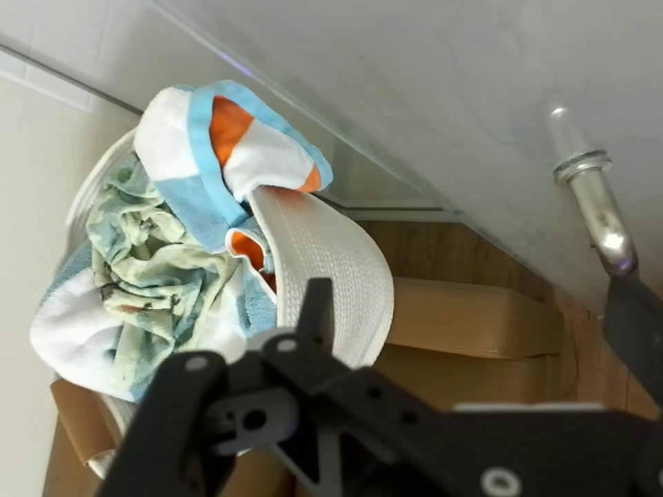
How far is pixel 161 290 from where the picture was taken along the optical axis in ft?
2.083

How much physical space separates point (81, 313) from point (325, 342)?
599mm

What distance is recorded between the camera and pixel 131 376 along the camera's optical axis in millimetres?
642

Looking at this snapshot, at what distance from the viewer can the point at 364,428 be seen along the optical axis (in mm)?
84

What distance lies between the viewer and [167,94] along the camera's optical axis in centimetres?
56.9

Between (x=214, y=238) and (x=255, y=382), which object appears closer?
(x=255, y=382)

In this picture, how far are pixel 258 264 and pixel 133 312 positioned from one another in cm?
18.6

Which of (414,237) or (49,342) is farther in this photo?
(414,237)

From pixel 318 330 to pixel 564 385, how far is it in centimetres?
139.8

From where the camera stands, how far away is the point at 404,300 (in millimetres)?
822

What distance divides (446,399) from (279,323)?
0.592m

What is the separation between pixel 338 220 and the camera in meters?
0.725

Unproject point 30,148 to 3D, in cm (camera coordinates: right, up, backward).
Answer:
(-49.1, 16.5, -88.3)

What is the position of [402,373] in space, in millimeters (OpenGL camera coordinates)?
(150, -260, -1046)

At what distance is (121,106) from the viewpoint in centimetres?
99.7

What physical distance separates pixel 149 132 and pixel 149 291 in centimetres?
19.1

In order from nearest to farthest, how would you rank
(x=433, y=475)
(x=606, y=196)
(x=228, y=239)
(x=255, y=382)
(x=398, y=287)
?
1. (x=433, y=475)
2. (x=255, y=382)
3. (x=606, y=196)
4. (x=228, y=239)
5. (x=398, y=287)

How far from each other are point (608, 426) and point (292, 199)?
0.573 m

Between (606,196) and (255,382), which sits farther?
(606,196)

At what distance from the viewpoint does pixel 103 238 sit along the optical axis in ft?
2.079

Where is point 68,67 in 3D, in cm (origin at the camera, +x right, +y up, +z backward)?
(-42.5, 29.5, -86.8)

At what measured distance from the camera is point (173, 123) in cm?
55.0

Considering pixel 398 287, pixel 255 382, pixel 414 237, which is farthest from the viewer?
pixel 414 237
